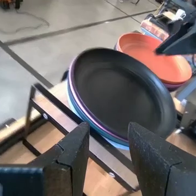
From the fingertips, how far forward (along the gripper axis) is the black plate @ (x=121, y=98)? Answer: 191 millimetres in the pointing direction.
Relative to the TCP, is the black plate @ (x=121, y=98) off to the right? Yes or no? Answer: Yes.
